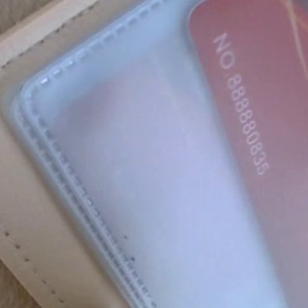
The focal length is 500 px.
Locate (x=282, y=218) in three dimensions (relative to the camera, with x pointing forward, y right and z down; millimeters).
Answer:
(99, 24, 12)

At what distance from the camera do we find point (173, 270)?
0.090m

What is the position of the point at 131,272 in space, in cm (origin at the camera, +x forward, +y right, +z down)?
(8.6, -0.4, 2.1)

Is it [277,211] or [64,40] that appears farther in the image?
[277,211]

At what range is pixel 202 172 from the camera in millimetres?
87

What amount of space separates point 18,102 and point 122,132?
17 mm

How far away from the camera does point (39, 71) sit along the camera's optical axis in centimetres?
7.0

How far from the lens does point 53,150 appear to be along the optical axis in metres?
0.073

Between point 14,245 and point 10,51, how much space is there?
0.030m

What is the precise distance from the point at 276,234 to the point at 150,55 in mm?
45

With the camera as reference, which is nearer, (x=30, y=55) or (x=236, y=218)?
(x=30, y=55)

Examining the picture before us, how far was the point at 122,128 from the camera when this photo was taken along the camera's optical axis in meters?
0.078

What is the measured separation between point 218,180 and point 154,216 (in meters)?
0.013

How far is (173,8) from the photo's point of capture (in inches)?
2.99

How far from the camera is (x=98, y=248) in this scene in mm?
82

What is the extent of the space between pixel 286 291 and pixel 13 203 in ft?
0.203

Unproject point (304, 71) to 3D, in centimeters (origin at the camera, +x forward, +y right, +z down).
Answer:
(9.0, 2.6, -1.4)

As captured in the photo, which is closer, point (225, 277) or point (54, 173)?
point (54, 173)

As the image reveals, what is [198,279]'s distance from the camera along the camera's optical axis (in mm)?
94

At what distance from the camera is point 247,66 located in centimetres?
8.4
